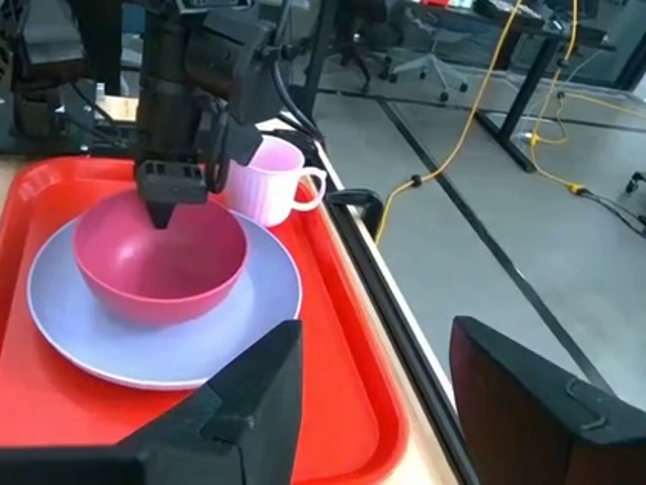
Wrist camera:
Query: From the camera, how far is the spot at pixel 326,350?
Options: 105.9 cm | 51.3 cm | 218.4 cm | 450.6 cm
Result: 51.3 cm
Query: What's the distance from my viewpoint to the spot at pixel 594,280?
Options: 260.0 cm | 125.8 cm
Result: 260.0 cm
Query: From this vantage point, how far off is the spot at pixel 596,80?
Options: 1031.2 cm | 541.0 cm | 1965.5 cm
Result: 541.0 cm
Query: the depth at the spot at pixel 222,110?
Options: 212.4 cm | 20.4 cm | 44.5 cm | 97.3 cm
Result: 44.5 cm
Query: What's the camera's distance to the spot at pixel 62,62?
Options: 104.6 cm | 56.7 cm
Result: 56.7 cm
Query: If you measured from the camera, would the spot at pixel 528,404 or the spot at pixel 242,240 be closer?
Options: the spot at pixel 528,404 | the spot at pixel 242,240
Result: the spot at pixel 528,404
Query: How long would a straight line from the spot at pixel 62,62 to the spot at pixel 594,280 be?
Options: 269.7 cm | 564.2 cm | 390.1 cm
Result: 269.7 cm
